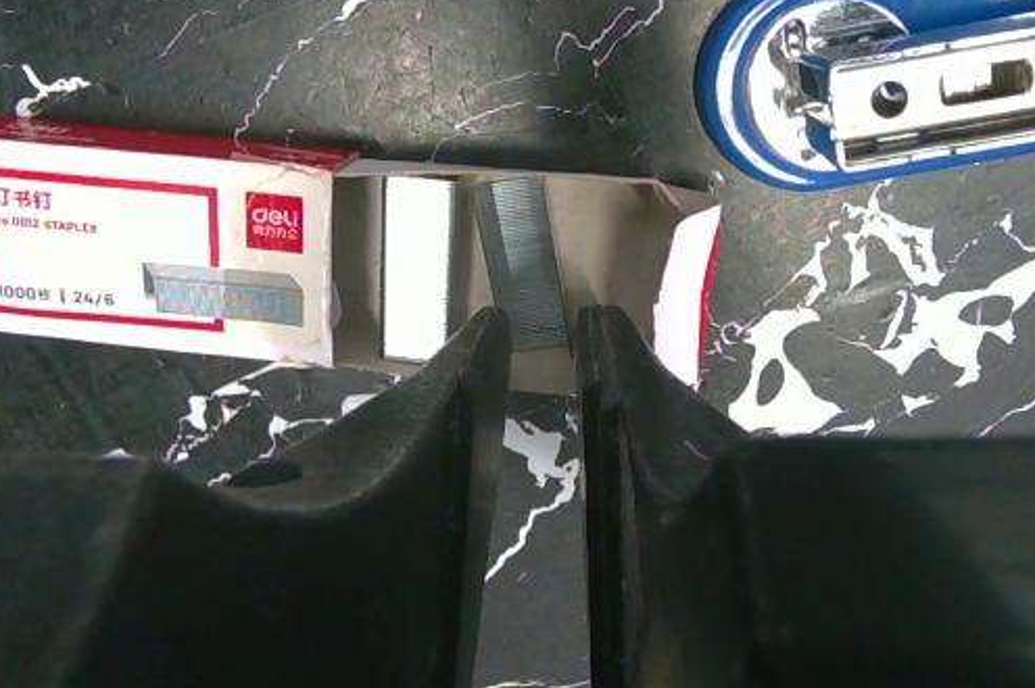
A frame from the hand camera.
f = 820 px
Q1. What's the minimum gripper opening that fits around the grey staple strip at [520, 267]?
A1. 1.3 cm

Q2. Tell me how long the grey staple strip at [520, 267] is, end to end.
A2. 3.3 cm

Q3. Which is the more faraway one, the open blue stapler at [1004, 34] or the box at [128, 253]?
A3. the box

